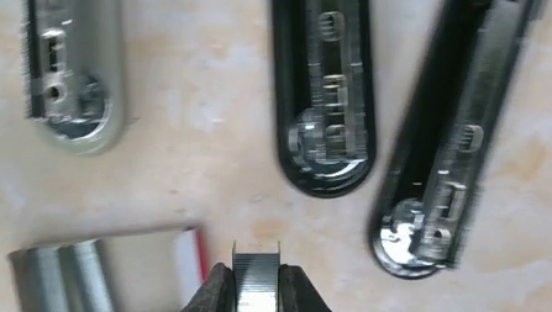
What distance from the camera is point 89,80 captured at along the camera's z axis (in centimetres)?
20.3

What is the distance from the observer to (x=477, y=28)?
0.642 ft

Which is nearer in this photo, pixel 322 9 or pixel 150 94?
pixel 322 9

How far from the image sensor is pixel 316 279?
8.84 inches

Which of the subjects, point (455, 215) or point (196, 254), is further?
point (196, 254)

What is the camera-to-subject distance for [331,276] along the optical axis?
0.737ft

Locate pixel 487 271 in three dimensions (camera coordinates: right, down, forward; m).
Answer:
(0.090, 0.050, 0.224)

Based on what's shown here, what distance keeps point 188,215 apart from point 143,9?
84 millimetres

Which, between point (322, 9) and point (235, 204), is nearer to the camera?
point (322, 9)

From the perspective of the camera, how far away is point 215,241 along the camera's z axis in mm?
223

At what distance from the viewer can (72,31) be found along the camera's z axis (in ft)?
0.625

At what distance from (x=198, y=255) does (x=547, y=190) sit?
0.149 meters

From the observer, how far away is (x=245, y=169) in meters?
0.221

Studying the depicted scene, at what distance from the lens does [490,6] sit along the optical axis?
192 mm

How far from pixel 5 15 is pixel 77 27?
0.045 m

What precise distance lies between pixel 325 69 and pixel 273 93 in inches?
1.33

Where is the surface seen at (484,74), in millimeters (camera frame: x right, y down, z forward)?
(74, -29, 191)

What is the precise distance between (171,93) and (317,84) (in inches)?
2.50

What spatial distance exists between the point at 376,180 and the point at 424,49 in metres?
0.056

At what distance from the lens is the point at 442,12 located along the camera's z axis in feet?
0.712

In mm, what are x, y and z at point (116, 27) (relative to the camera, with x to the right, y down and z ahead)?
(-63, -51, 217)
